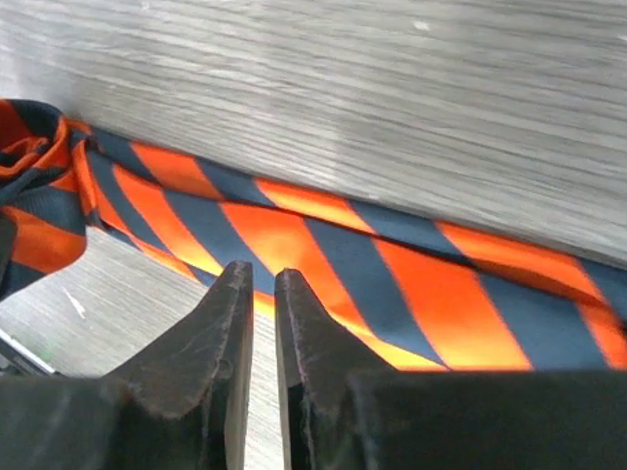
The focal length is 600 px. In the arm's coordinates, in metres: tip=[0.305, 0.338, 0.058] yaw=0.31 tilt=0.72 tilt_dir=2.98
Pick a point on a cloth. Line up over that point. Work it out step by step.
Cloth: pixel (458, 297)
Spot straight below the gripper: (350, 207)
Error right in the picture ≈ 0.039 m
Error up in the picture ≈ -0.009 m
Picture right, in the arm's axes = (cos(yaw), sin(yaw)) = (cos(0.31), sin(0.31)) = (0.952, 0.305)
Picture up, in the arm's axes = (-sin(yaw), cos(yaw)) = (-0.305, 0.952)
Move = error right × picture right + error up × picture up = 0.039 × (0.952, 0.305) + (-0.009) × (-0.305, 0.952) = (0.040, 0.003) m
Target = tip + move = (0.305, 0.338) + (0.040, 0.003) = (0.345, 0.341) m
Length of the move = √(0.040² + 0.003²) = 0.040 m
Lined up before moving (within 0.02 m)? 0.040 ≥ 0.02, so no
